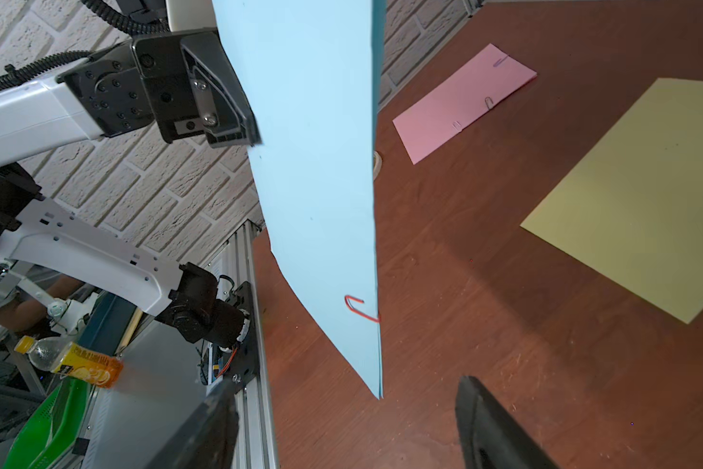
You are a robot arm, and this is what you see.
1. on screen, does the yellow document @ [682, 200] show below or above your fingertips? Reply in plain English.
In the image, the yellow document @ [682, 200] is above the fingertips.
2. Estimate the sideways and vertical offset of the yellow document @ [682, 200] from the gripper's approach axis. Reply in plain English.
The in-plane displacement from the gripper axis to the yellow document @ [682, 200] amounts to 279mm right and 24mm down.
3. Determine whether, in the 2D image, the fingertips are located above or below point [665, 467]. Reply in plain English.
The fingertips appear above point [665, 467] in the 2D image.
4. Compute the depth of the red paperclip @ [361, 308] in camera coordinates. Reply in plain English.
The camera is separated from the red paperclip @ [361, 308] by 145mm.
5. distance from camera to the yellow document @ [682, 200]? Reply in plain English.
The range from the camera to the yellow document @ [682, 200] is 272mm.
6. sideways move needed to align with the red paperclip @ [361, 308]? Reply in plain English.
The TCP must translate sideways to align with the red paperclip @ [361, 308], by 4mm right.
